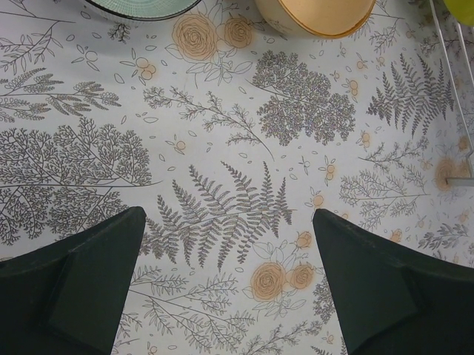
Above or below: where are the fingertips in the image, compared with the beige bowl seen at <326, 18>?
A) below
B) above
A) below
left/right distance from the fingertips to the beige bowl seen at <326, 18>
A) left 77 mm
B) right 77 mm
B) right 77 mm
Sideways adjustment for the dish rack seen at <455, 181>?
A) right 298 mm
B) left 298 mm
A) right 298 mm
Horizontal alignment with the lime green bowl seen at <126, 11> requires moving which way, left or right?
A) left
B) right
A) left
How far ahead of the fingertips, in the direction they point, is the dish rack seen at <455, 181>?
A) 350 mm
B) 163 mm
B) 163 mm
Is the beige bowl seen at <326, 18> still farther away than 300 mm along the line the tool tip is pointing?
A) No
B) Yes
A) No
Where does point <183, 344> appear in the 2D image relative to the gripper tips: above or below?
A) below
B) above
A) below
